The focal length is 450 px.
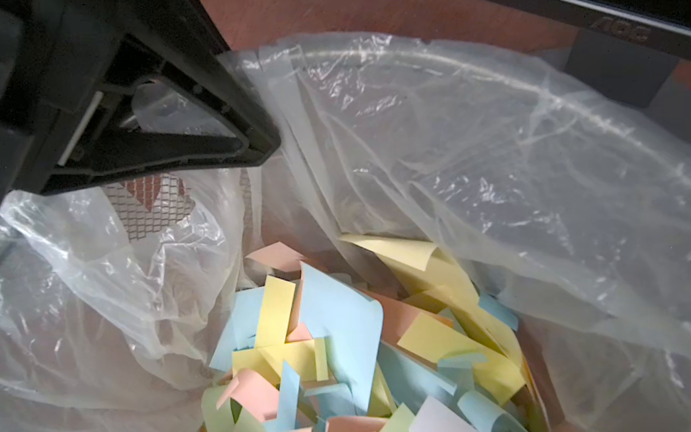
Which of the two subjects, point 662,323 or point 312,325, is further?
point 312,325

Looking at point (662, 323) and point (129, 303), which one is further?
point (129, 303)

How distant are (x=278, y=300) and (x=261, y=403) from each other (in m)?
0.047

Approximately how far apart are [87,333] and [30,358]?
21mm

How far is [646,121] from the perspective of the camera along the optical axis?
0.104m

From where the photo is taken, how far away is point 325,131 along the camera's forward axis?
153mm

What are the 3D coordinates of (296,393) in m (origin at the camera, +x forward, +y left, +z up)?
(0.206, 0.025, -0.078)

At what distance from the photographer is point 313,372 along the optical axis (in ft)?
0.709

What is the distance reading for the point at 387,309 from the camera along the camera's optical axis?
21.0 centimetres

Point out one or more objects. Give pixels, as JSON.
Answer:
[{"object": "clear plastic liner", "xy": [562, 200]}]

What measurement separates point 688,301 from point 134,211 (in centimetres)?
16.2

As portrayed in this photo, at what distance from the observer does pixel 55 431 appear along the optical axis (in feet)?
0.496

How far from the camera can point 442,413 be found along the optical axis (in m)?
0.193

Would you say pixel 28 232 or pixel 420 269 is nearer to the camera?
pixel 28 232

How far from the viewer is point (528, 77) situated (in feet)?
0.368

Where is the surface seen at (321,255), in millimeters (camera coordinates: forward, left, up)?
(225, 14, -19)

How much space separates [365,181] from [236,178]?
5.0cm

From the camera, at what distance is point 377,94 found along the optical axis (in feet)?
0.441
